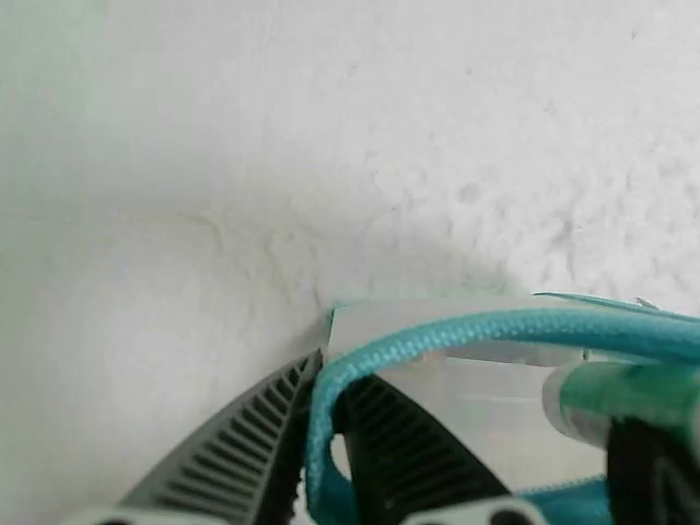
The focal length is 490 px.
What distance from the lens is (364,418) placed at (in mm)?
105

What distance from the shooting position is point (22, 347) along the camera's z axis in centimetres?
28.9

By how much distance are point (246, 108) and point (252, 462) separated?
0.255 meters

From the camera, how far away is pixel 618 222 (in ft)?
0.994

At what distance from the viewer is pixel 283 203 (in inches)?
11.74

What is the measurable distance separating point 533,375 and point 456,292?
0.213ft

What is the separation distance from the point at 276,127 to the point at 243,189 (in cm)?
4.4

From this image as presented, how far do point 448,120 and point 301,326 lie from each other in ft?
0.507

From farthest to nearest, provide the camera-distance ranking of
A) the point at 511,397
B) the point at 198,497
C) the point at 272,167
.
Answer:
1. the point at 272,167
2. the point at 511,397
3. the point at 198,497

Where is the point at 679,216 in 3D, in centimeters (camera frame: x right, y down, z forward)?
(19.9, -2.9, 29.9)

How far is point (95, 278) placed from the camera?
29.3 cm

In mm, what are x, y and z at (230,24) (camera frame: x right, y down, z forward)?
(-75, -150, 312)

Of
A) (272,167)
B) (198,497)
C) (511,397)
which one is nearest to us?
(198,497)

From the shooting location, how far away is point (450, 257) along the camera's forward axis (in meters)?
0.296

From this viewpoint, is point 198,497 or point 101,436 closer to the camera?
point 198,497

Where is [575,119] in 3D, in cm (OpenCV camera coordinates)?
(14.0, -8.9, 30.6)

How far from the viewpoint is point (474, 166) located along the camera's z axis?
0.302 metres

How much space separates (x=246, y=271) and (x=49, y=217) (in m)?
0.124

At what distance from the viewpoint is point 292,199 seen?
0.298m

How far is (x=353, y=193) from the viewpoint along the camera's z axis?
0.299 m

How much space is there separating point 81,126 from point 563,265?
1.004 ft

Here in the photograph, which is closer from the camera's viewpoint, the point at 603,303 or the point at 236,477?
the point at 236,477
